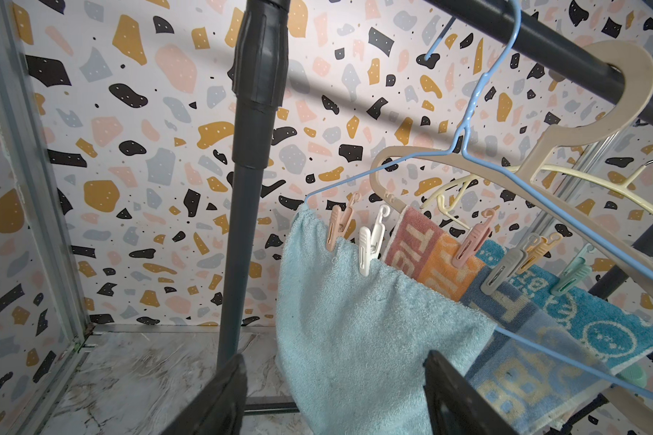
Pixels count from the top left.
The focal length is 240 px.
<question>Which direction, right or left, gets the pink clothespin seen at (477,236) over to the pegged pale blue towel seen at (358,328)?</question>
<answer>left</answer>
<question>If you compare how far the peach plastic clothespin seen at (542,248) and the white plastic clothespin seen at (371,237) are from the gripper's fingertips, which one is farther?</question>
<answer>the peach plastic clothespin</answer>
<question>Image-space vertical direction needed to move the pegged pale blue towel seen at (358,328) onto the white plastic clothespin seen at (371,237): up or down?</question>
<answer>up</answer>
